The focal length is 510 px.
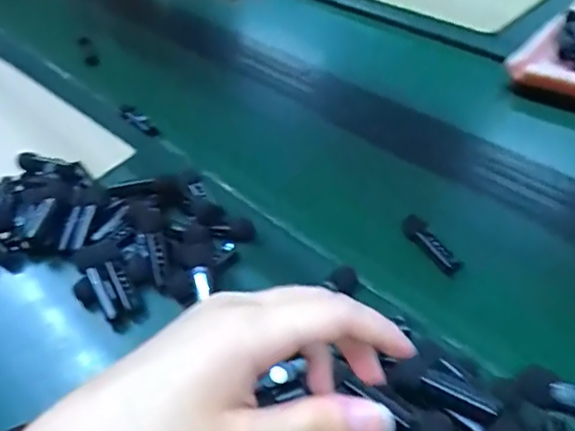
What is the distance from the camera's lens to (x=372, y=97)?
2.369ft

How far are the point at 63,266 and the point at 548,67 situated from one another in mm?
570

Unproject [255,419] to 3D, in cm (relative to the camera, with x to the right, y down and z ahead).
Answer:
(-1.0, 6.4, 15.9)

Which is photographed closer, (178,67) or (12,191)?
(12,191)

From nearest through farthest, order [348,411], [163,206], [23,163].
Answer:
1. [348,411]
2. [163,206]
3. [23,163]

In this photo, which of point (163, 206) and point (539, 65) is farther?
point (539, 65)

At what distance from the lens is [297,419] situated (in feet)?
0.539

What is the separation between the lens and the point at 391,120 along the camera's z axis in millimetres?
732

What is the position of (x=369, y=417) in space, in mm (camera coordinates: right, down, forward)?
(27, 68, 170)

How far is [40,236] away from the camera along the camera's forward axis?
0.460 metres

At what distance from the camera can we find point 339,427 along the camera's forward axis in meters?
0.168

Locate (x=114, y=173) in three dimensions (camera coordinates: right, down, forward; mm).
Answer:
(-187, -45, 549)

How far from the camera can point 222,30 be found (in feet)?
3.774

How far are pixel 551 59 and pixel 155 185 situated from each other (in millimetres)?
497

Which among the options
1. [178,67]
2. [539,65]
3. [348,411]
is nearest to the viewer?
[348,411]

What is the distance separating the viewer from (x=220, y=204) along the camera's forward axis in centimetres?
48.4

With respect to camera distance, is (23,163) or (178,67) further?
(178,67)

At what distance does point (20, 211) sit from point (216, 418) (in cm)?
41.0

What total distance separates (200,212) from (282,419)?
0.321m

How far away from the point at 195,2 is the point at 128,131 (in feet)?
2.432

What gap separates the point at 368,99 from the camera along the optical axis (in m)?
0.726

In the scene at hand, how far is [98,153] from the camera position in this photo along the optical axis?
0.598 meters

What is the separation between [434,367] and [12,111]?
631 millimetres
